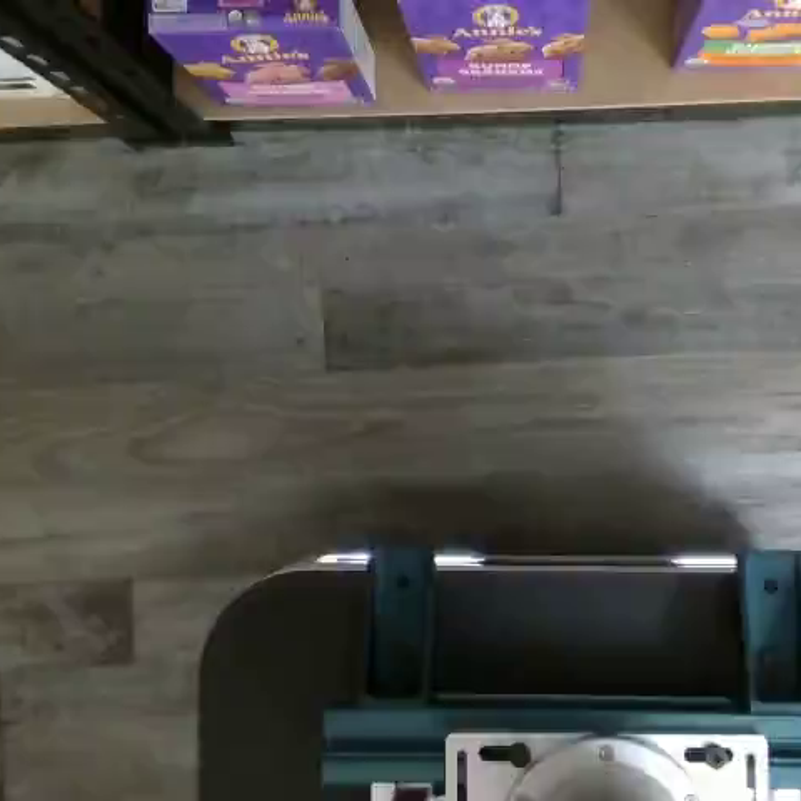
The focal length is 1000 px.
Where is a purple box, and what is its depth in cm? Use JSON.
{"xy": [473, 45], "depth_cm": 80.7}
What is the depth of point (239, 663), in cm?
65.9
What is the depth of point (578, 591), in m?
0.653
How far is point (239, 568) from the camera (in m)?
0.993
